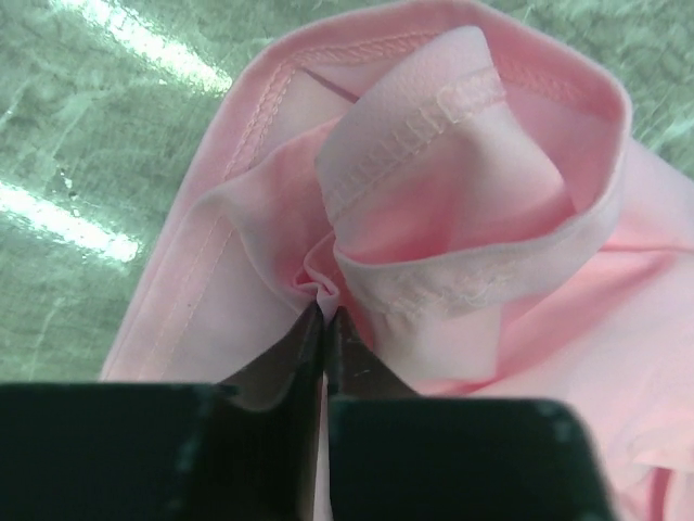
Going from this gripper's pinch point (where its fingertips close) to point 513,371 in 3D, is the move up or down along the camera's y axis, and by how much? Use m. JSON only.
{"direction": "down", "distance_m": 0.027}

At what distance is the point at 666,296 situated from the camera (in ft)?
0.595

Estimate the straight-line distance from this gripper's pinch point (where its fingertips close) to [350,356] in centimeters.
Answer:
5.4

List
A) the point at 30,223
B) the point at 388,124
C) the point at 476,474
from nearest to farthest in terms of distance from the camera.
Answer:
the point at 476,474
the point at 388,124
the point at 30,223

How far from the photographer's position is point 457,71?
10.2cm

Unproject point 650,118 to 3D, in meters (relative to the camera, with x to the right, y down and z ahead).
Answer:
(0.135, -0.064, 0.186)

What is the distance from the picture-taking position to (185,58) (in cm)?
12.7

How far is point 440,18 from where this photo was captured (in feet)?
0.422

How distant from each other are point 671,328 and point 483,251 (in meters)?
0.140

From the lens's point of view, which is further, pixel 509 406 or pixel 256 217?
pixel 256 217

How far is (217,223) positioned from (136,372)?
6.1 cm

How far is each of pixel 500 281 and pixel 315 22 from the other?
0.315 ft

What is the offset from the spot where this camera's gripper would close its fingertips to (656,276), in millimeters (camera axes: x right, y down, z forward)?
(140, -12, 31)

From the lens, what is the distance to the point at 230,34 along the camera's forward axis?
5.07 inches

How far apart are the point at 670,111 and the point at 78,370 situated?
26.4cm

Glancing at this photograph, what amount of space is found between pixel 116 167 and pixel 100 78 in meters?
0.025

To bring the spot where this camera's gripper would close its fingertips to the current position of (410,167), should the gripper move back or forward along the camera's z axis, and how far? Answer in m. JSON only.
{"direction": "back", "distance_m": 0.037}

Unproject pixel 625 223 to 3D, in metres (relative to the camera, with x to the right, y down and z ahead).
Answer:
(0.118, -0.017, 0.177)

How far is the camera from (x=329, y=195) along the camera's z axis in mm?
124

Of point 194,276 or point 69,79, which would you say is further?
point 194,276

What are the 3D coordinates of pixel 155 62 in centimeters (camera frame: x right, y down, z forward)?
(-5.6, -6.0, 12.5)

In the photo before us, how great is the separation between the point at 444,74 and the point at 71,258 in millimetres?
123

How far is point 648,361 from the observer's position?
19.6 centimetres

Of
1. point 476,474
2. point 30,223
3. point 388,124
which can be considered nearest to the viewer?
point 476,474

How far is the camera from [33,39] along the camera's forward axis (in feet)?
0.378

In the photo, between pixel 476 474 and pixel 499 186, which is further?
pixel 499 186

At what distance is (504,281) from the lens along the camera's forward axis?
4.65 inches
